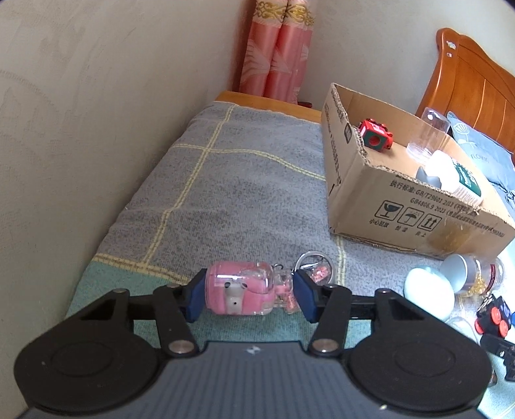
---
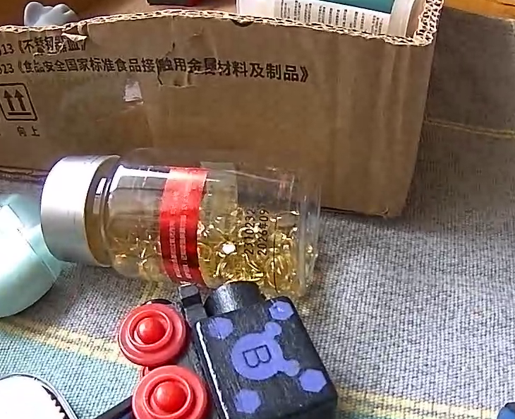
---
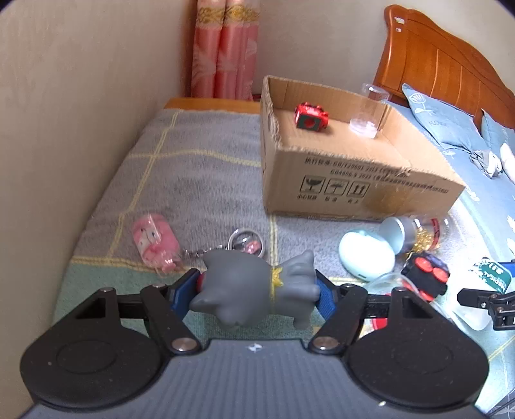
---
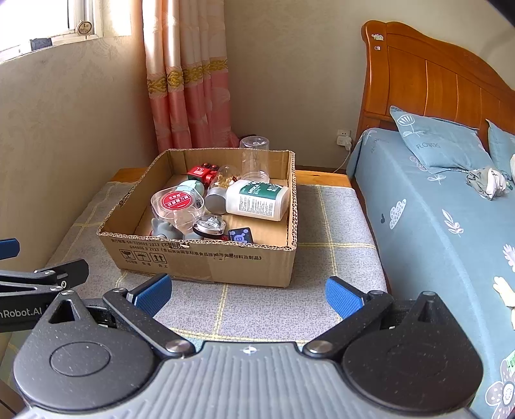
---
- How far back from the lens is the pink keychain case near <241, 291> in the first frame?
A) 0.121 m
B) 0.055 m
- A
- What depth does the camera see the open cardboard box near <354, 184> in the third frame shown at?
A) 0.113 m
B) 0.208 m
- B
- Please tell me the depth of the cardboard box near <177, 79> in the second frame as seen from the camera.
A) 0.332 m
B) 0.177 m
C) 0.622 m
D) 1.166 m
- B
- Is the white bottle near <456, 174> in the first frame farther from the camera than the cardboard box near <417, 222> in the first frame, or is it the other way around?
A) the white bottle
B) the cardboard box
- A
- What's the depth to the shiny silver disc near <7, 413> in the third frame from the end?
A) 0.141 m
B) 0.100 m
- A
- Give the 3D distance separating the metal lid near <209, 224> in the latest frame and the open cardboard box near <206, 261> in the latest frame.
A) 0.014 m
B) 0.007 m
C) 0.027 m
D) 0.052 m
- D
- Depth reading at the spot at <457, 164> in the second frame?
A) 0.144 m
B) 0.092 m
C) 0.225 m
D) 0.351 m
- C
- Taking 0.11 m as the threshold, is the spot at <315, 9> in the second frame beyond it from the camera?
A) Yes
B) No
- A
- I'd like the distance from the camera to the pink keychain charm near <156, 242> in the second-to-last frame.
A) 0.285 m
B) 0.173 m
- B
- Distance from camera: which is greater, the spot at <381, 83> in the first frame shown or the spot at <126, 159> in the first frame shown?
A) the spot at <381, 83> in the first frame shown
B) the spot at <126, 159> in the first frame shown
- A
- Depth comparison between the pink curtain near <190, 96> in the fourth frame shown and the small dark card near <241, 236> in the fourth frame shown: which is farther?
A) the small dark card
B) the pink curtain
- B
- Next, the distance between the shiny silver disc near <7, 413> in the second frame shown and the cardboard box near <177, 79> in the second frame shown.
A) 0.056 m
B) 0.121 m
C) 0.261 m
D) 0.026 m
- B
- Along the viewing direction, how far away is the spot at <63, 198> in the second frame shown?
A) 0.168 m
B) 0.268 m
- A
